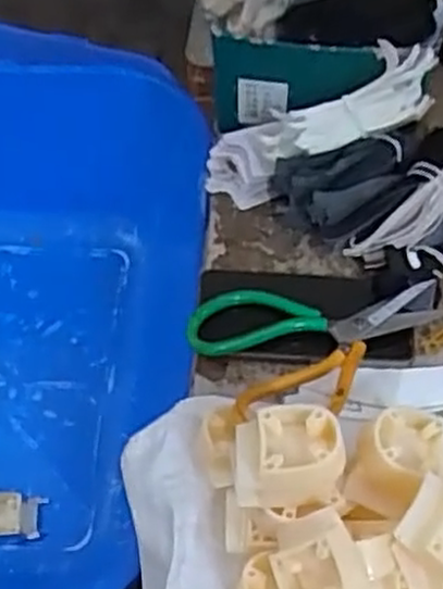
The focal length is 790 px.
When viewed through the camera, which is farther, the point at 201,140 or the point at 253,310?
the point at 201,140

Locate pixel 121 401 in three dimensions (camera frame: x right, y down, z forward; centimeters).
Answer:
(-10.9, 11.8, 86.4)

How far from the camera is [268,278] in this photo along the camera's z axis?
0.630 m

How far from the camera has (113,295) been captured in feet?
3.121

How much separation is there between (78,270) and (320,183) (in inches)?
16.91

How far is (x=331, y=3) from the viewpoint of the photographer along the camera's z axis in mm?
664

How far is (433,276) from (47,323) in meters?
0.476

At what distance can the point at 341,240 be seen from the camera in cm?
63.8

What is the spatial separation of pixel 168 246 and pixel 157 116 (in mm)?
141

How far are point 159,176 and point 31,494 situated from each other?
15.39 inches

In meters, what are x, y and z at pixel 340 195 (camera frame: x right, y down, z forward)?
(0.090, -0.072, 0.620)

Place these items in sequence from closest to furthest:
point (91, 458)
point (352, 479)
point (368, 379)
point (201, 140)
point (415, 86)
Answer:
1. point (352, 479)
2. point (368, 379)
3. point (415, 86)
4. point (91, 458)
5. point (201, 140)

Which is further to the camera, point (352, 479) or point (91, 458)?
point (91, 458)

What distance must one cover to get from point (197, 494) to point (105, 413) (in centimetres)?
34.4

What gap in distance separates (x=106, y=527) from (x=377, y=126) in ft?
1.484

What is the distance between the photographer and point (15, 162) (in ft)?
3.240

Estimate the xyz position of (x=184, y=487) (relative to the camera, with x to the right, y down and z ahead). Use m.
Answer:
(-0.026, 0.132, 0.530)

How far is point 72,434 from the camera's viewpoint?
84.4 cm

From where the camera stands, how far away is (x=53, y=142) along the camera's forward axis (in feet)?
3.194

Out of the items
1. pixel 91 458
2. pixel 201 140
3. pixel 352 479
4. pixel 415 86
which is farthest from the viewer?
pixel 201 140

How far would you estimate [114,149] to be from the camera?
37.86 inches

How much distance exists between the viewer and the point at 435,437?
480 millimetres
